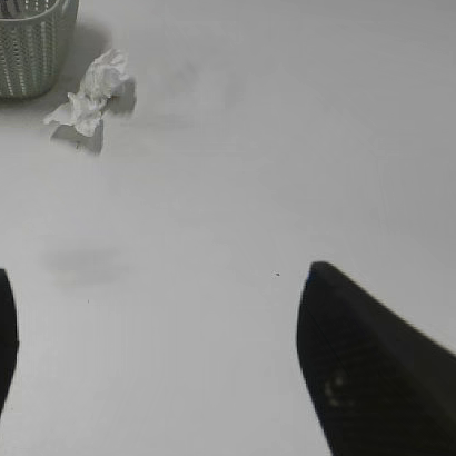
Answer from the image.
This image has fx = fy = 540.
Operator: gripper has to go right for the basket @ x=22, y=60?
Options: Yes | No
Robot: No
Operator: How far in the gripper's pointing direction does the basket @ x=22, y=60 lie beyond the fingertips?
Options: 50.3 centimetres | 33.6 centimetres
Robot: 33.6 centimetres
